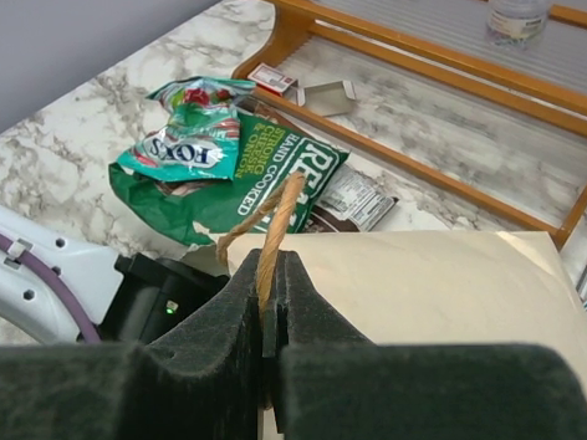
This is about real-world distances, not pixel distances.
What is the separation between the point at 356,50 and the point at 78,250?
59.9 centimetres

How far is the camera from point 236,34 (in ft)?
2.745

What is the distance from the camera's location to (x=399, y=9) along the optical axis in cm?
55.5

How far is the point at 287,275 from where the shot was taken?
118 millimetres

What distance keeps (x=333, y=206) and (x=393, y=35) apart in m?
0.197

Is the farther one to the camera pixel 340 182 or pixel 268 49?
pixel 268 49

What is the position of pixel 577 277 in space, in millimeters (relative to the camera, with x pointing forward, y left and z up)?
(501, -292, -59)

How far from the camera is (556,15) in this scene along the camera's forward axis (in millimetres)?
500

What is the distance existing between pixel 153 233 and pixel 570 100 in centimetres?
47.3

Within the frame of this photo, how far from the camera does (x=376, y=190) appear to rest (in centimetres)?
56.0

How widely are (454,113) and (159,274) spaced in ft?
1.628

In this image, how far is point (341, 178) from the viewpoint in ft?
1.831

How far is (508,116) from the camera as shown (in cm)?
64.1

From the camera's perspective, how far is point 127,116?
2.443 ft

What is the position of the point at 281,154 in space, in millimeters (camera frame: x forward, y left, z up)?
(532, 13, 71)

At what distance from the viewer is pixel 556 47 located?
1.579 ft

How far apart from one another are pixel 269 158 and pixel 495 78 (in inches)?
9.53

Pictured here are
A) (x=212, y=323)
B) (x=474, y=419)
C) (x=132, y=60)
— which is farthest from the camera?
(x=132, y=60)

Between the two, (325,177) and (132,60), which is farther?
(132,60)

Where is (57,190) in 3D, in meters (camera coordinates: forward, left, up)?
(0.671, 0.325, 0.041)

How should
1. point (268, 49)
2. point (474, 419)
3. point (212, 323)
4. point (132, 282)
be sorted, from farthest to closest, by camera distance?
point (268, 49)
point (132, 282)
point (212, 323)
point (474, 419)

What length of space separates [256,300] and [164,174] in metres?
0.471

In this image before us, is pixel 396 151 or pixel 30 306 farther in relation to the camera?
pixel 396 151
